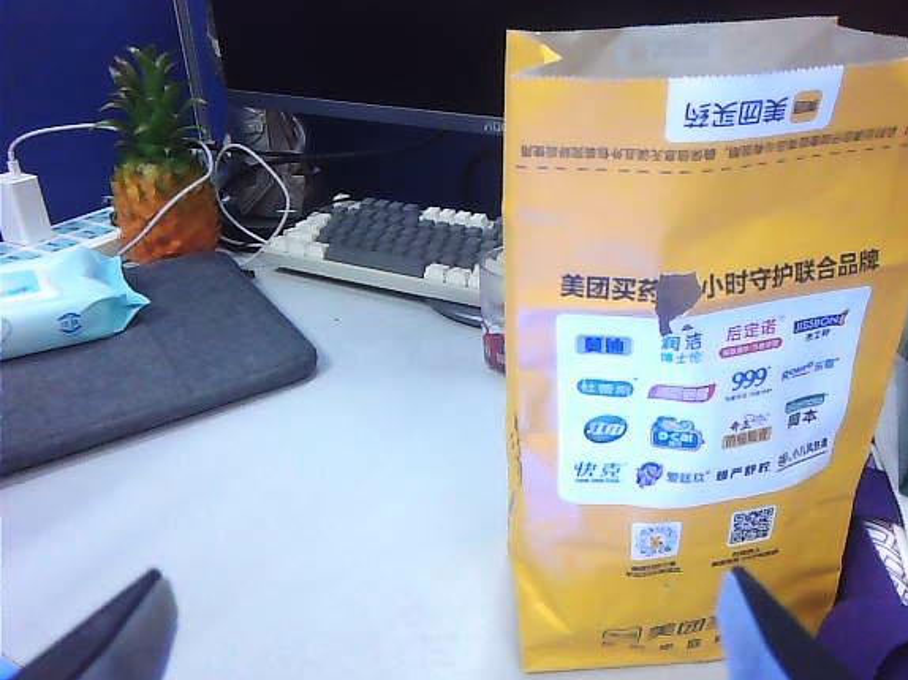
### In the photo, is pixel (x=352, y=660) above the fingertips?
no

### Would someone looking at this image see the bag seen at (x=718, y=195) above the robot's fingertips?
yes

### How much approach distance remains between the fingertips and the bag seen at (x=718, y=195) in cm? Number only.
15.1

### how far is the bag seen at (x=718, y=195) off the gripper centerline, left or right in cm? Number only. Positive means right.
+7.0

